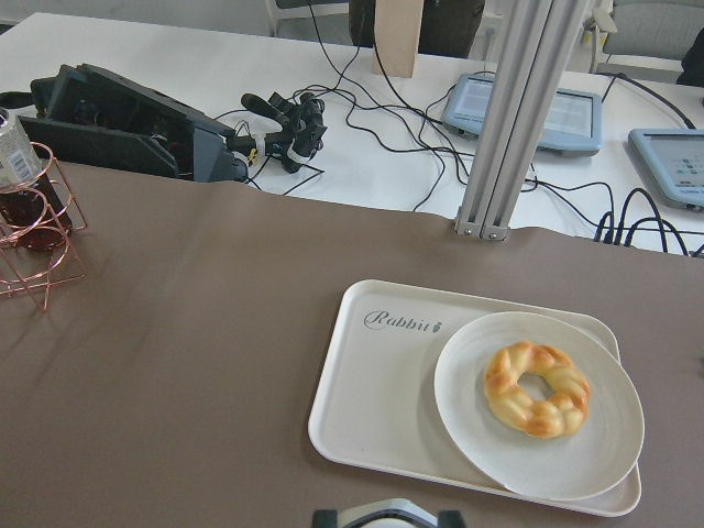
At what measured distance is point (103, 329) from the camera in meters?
0.567

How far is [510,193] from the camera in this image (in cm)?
61.3

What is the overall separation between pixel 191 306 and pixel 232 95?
664 mm

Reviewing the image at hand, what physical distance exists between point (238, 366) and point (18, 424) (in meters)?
0.213

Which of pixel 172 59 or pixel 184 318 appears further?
pixel 172 59

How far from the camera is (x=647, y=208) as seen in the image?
859mm

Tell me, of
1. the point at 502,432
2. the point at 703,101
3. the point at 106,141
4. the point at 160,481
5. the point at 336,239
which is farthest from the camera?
the point at 703,101

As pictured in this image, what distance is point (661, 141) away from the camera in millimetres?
965

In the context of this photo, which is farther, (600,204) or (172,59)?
(172,59)

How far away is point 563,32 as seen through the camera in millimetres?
483

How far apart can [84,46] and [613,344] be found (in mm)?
1309

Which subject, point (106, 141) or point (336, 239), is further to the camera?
point (106, 141)

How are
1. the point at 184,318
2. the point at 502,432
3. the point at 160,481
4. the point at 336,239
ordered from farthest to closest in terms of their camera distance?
the point at 336,239 → the point at 184,318 → the point at 502,432 → the point at 160,481

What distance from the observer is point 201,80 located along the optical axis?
113.8 cm

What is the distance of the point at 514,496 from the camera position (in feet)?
1.469

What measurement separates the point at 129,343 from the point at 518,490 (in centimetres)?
41.8

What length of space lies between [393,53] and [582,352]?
32.63 inches

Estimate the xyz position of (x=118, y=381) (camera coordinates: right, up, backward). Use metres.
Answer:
(-0.241, -0.117, -0.525)

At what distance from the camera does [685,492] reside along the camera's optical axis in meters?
0.463

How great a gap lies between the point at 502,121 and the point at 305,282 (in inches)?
11.32

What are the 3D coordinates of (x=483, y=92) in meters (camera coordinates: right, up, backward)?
(0.274, 0.365, -1.072)

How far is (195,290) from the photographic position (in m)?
0.605

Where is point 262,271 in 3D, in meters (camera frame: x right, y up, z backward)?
(-0.111, -0.005, -0.628)
